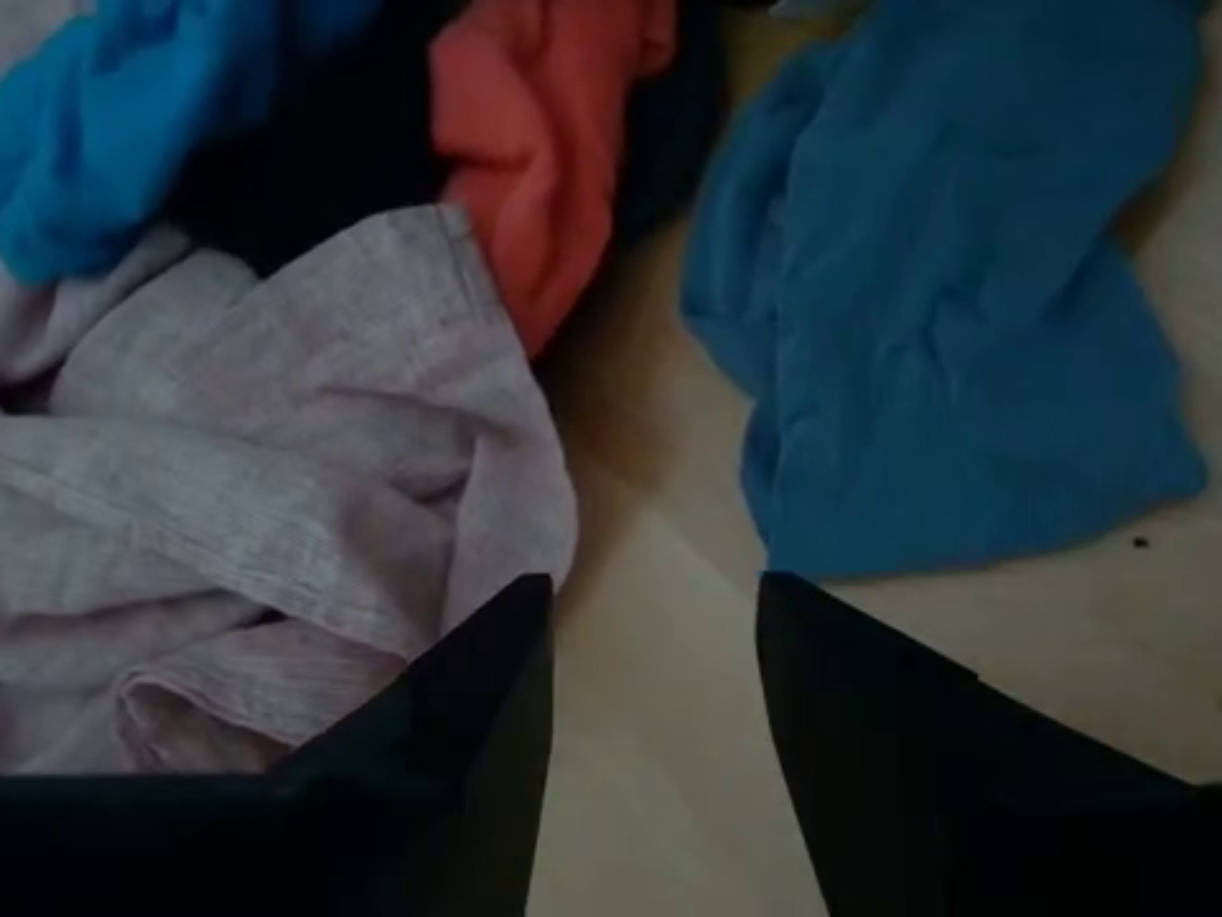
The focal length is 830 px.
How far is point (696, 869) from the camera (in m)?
0.184
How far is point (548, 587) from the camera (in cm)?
10.2
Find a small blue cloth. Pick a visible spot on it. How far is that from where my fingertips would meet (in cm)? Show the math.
Where the fingertips would meet: at (660, 603), depth ≈ 10.9 cm
Small blue cloth: at (953, 281), depth ≈ 15.9 cm
Forward = object depth - fingertip depth = 15.9 - 10.9 = 5.0 cm
Right of the fingertips ≈ 6.2 cm
Down from the fingertips ≈ -5.4 cm
Distance = √(forward² + right² + down²) = √(5.0² + 6.2² + (-5.4)²) = 9.6 cm
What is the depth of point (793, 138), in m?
0.207
